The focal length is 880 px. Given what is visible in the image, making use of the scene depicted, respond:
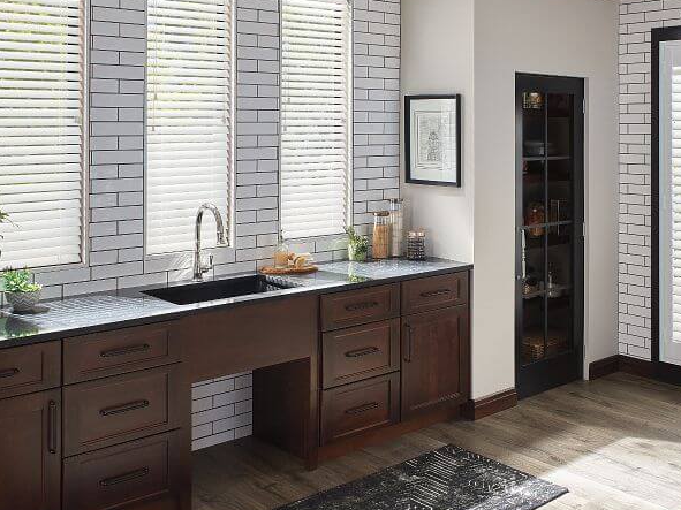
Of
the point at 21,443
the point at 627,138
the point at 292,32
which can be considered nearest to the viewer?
the point at 21,443

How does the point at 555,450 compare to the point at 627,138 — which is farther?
the point at 627,138

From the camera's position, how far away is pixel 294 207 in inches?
205

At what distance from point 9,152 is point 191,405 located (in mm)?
1464

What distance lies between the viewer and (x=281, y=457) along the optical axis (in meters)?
4.72

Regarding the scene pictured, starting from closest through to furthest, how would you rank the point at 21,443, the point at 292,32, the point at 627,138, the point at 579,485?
the point at 21,443, the point at 579,485, the point at 292,32, the point at 627,138

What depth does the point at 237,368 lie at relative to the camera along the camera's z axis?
4267 millimetres

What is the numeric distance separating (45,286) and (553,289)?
10.7 ft

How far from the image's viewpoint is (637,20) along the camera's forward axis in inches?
233

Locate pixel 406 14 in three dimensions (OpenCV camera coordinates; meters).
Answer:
(0.42, -1.52, 5.57)

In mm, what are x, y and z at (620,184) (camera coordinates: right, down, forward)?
(1977, -497, 6120)

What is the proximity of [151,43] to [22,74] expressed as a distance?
2.21 feet

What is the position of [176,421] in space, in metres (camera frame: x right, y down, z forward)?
(-0.73, 0.75, 4.01)

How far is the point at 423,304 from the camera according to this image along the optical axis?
5038 mm

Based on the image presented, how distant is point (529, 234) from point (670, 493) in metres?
2.03

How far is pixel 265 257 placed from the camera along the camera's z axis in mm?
5085

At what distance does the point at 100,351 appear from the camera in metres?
3.73

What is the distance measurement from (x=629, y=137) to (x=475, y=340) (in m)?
1.92

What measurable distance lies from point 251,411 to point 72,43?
2.18m

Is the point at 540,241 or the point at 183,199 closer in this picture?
the point at 183,199

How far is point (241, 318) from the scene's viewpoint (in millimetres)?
4250

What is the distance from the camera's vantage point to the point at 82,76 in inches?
171
